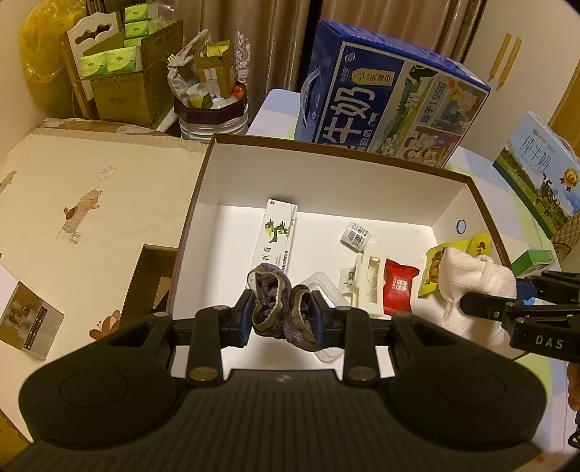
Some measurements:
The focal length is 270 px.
[request] A hand reaching in from which edge of the photo is more likely to knock the red sachet near (399, 291), right or left?
A) left B) right
[reply] B
[request] Suppose someone insists the red sachet near (399, 291) is not farther from the camera than the dark purple scrunchie. Are they wrong or right?
A) wrong B) right
[reply] A
[request] If the gripper traveled in a straight line from the camera to each object, which trip would be longer, the dark purple scrunchie or the small bottle near (357, 236)?
A) the dark purple scrunchie B) the small bottle
[reply] B
[request] Which half of the picture would contain the part of the yellow snack bag near (433, 269), right or left, after a flip that keeps the top and bottom edges where they are?
A) right B) left
[reply] B
